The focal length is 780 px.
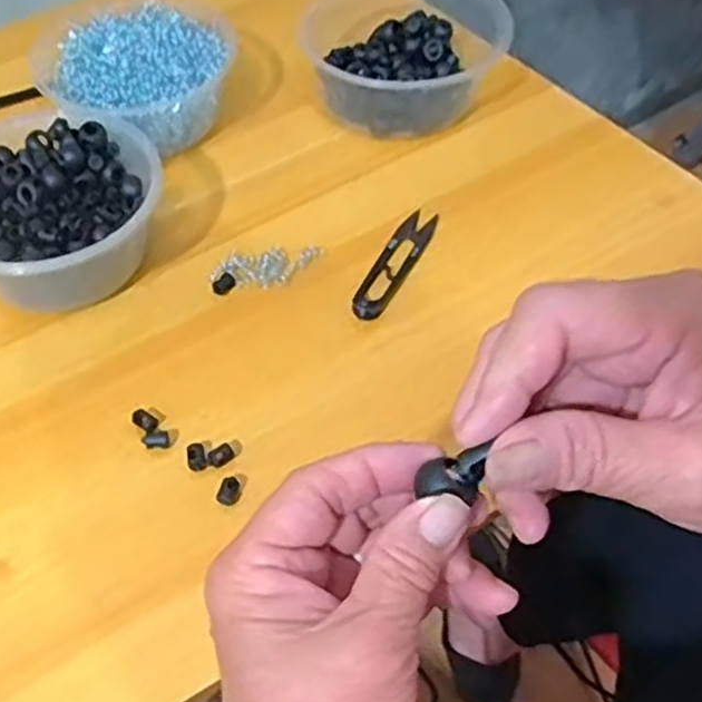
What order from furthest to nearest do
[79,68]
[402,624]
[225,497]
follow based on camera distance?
1. [79,68]
2. [225,497]
3. [402,624]

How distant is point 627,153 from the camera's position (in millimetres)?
566

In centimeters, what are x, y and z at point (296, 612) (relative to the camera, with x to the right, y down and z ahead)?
(-1.5, 7.1, 20.7)

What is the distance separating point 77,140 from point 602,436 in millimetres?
389

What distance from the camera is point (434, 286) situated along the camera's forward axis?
0.489 meters

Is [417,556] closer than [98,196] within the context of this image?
Yes

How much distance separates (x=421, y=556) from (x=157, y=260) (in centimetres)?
33.6

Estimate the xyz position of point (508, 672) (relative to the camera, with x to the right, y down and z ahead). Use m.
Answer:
(0.156, 0.321, 0.773)

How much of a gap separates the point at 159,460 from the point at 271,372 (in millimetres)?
83

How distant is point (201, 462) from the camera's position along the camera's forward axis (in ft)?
1.315

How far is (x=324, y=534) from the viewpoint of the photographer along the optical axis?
0.739 feet

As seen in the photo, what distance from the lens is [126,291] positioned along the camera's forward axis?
476mm

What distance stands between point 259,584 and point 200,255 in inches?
12.85

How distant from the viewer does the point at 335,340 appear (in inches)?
18.10

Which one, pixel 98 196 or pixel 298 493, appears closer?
pixel 298 493

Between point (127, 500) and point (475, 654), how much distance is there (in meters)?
0.489

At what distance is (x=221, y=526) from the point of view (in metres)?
0.383

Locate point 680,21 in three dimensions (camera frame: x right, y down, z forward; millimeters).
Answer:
(426, -426, 1204)

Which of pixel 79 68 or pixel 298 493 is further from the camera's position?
pixel 79 68

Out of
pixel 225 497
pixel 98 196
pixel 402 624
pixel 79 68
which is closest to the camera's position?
pixel 402 624

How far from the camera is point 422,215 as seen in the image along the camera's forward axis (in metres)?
0.530

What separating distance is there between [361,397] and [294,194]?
17.3 centimetres

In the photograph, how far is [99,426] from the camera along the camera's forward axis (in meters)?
0.414
